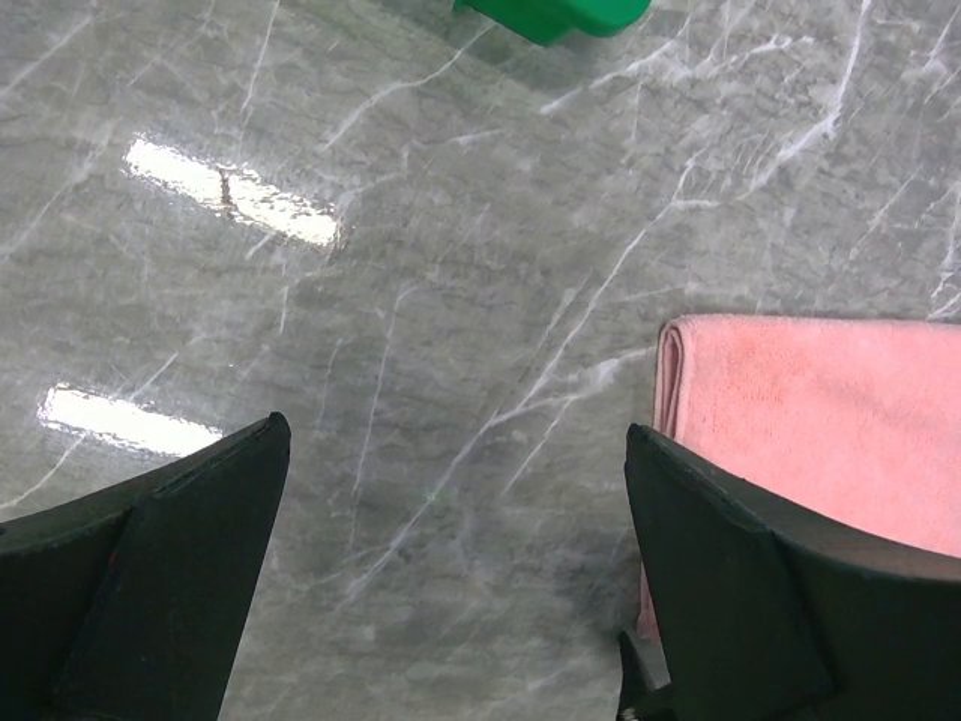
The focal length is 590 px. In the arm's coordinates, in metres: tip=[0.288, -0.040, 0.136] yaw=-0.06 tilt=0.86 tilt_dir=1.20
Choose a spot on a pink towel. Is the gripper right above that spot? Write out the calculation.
Pink towel: at (835, 413)
Spot straight below the gripper: (376, 383)
Offset right in the picture ≈ 0.252 m
Offset up in the picture ≈ -0.021 m
Picture right, in the arm's axes = (cos(yaw), sin(yaw)) = (cos(-0.06), sin(-0.06)) = (0.998, -0.060)
Picture up, in the arm's axes = (-sin(yaw), cos(yaw)) = (0.060, 0.998)
Move = offset right × picture right + offset up × picture up = 0.252 × (0.998, -0.060) + (-0.021) × (0.060, 0.998) = (0.250, -0.036) m
Target = tip + move = (0.288, -0.040) + (0.250, -0.036) = (0.538, -0.076) m
Length of the move = √(0.250² + (-0.036)²) = 0.253 m
Lined up (within 0.02 m)? 0.253 ≥ 0.02, so no
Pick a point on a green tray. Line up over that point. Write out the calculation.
Green tray: at (542, 21)
Spot straight below the gripper: (376, 383)
Offset right in the picture ≈ 0.066 m
Offset up in the picture ≈ 0.157 m
Picture right, in the arm's axes = (cos(yaw), sin(yaw)) = (cos(-0.06), sin(-0.06)) = (0.998, -0.060)
Picture up, in the arm's axes = (-sin(yaw), cos(yaw)) = (0.060, 0.998)
Move = offset right × picture right + offset up × picture up = 0.066 × (0.998, -0.060) + 0.157 × (0.060, 0.998) = (0.075, 0.153) m
Target = tip + move = (0.288, -0.040) + (0.075, 0.153) = (0.363, 0.113) m
Length of the move = √(0.075² + 0.153²) = 0.170 m
Lined up before moving (within 0.02 m)? 0.170 ≥ 0.02, so no
